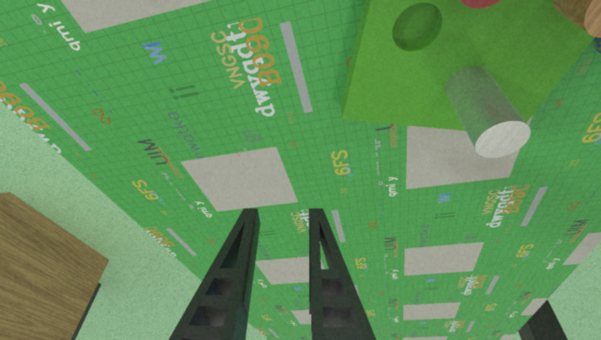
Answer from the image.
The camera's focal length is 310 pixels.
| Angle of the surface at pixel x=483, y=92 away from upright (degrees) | 0 |
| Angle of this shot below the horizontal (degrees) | 43 |
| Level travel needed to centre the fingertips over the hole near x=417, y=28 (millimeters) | 73 |
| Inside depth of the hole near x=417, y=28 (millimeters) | 8 |
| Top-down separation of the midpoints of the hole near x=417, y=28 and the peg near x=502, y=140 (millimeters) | 50 |
